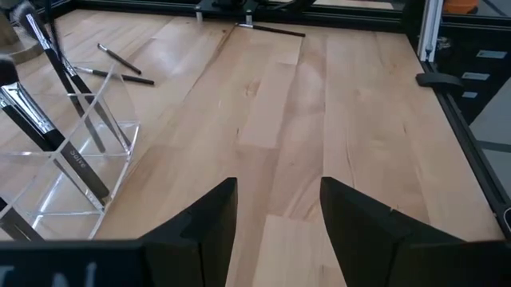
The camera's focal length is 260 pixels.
The gripper's remaining advance to be level with the makeup brush at pixel (x=13, y=91) is 0.107 m.
Relative to the jaws, the side-to-side position of the makeup brush at pixel (x=13, y=91) is 0.203 m to the left.
The up/down move of the end effector in its own frame that lines it up with the makeup brush at pixel (x=13, y=91) is 0.027 m up.
